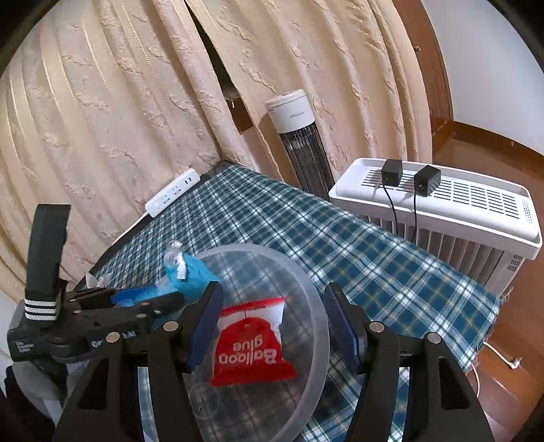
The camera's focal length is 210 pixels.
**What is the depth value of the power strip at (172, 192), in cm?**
55.4 cm.

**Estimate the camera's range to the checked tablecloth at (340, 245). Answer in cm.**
20.1 cm.

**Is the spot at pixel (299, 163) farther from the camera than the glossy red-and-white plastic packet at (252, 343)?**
Yes.

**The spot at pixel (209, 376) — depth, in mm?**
150 mm.

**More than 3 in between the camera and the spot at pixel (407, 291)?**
Yes.

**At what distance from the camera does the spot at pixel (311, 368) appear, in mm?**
102 mm.

